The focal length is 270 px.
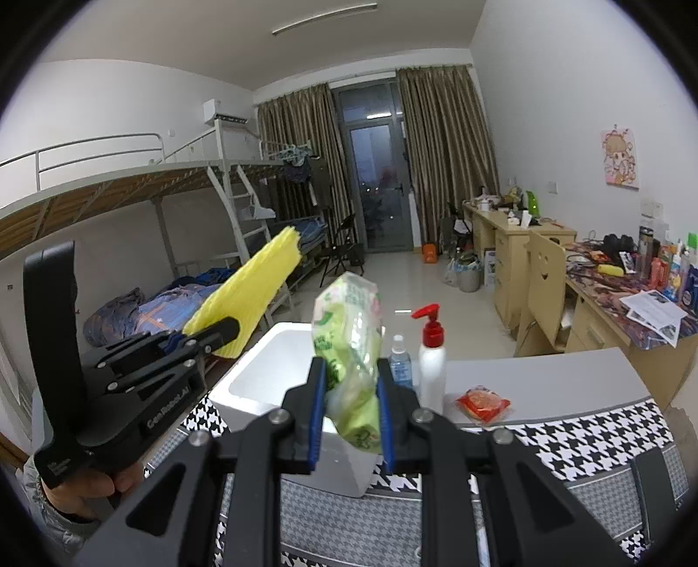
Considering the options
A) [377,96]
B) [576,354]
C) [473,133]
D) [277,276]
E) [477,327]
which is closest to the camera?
[277,276]

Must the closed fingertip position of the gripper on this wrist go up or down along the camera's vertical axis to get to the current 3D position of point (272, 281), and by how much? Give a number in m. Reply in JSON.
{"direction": "up", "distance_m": 0.049}

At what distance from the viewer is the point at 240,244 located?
1.739 meters

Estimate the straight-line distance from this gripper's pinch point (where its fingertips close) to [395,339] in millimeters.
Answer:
269

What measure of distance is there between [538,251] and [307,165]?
256.7 cm

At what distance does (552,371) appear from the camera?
1.278ft

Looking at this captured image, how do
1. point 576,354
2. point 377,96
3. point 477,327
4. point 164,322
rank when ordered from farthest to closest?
point 377,96 > point 477,327 > point 164,322 > point 576,354

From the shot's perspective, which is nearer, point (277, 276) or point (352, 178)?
point (277, 276)

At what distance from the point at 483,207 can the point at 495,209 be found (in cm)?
16.3

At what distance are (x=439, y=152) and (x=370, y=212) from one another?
4.505 ft

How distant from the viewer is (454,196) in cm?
324.3

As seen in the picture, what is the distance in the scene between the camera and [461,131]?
9.361 feet

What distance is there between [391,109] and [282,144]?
163.5 cm

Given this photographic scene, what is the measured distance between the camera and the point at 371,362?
0.103m

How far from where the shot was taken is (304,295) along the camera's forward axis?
2938 mm

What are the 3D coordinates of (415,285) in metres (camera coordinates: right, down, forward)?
(0.682, -0.127, 2.740)

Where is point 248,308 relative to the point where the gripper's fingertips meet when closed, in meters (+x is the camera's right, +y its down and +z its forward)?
(-0.079, -0.028, 0.068)

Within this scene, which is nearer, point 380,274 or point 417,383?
point 417,383

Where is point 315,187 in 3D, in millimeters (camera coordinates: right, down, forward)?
(-443, -1424, 3261)

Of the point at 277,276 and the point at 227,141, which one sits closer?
the point at 277,276

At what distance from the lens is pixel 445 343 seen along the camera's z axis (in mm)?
1767

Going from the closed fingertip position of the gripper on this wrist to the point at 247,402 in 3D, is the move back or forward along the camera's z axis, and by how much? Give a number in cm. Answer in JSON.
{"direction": "forward", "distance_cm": 12.2}

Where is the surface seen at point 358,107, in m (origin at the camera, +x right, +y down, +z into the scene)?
(0.127, -2.779, 3.191)

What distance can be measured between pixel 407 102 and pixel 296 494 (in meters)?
3.961

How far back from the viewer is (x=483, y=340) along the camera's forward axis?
1.691 metres

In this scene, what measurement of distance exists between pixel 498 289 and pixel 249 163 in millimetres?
2326

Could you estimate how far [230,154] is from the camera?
3002mm
